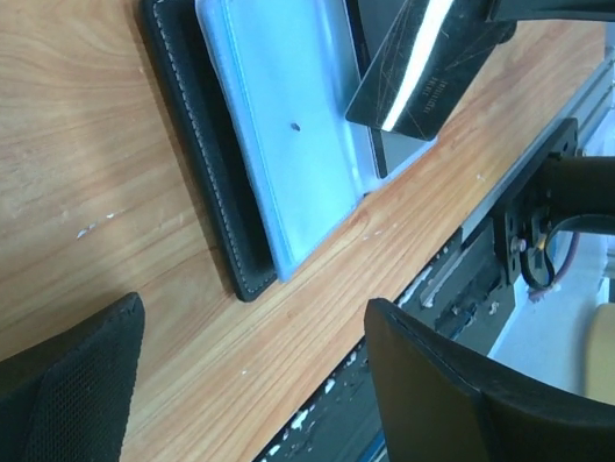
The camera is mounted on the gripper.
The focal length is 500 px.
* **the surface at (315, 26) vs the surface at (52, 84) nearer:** the surface at (52, 84)
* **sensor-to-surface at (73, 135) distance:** 12.7 centimetres
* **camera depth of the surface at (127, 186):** 14.1 centimetres
